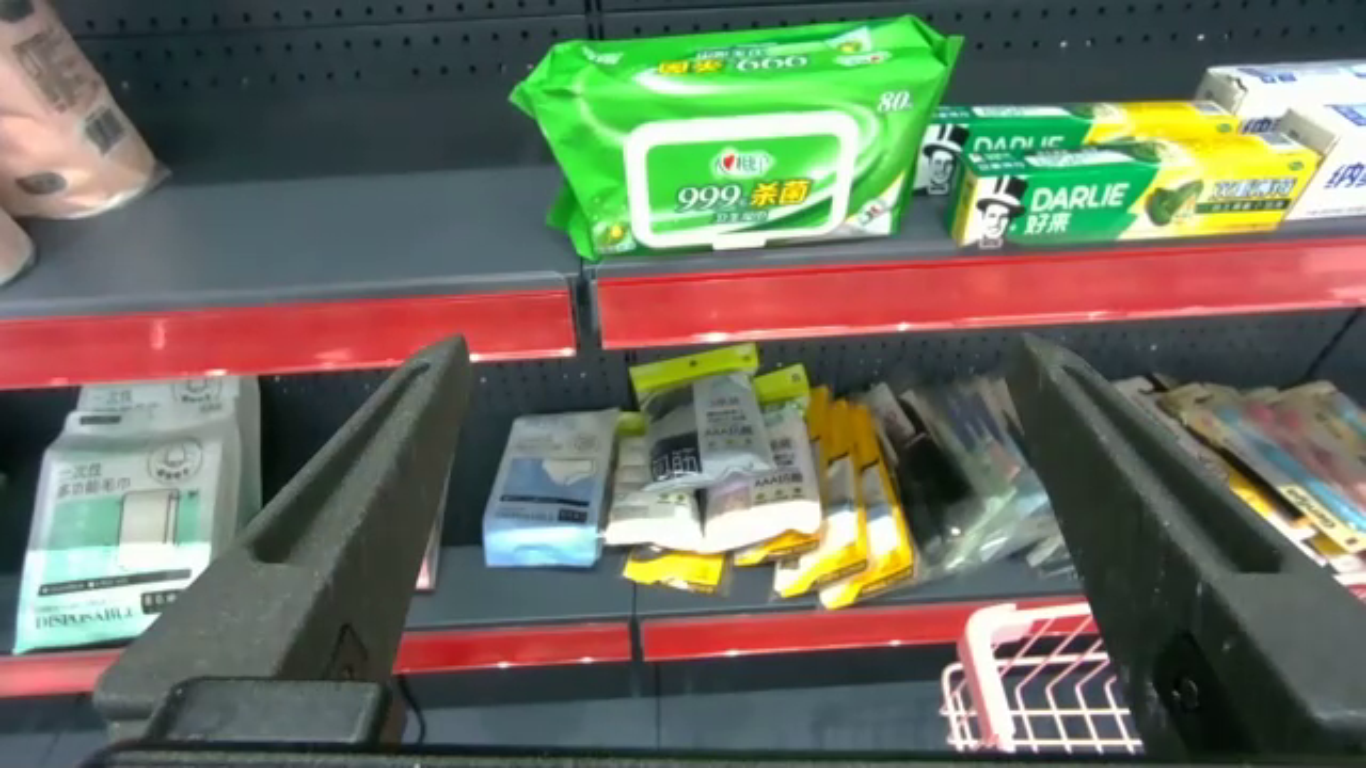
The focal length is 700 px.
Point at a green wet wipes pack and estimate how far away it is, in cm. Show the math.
Pixel: (737, 139)
Endpoints: (553, 153), (926, 126)
Span in pixels = sqrt((926 - 553)**2 + (153 - 126)**2) = 374 px
True span ~ 19.2 cm
Depth = focal length * true span / span in pixels = 700 * 19.2 / 374 = 35.9 cm
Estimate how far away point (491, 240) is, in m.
0.427
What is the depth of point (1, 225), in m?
0.409
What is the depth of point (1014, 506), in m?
0.792
